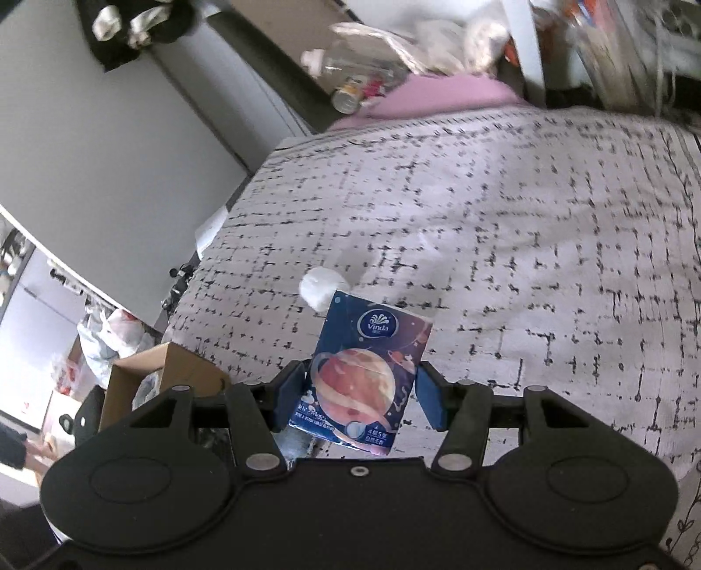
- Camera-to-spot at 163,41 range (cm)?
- Approximately 78.4 centimeters
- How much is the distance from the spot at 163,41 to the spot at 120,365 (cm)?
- Approximately 118.6 centimeters
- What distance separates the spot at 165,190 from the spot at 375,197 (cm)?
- Approximately 124.3 centimeters
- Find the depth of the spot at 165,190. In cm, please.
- Approximately 121.7 centimeters
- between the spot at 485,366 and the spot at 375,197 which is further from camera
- The spot at 375,197
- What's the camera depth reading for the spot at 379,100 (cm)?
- Approximately 59.8 centimeters
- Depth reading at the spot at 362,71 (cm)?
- Approximately 61.6 centimeters
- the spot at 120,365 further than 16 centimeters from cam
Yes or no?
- Yes
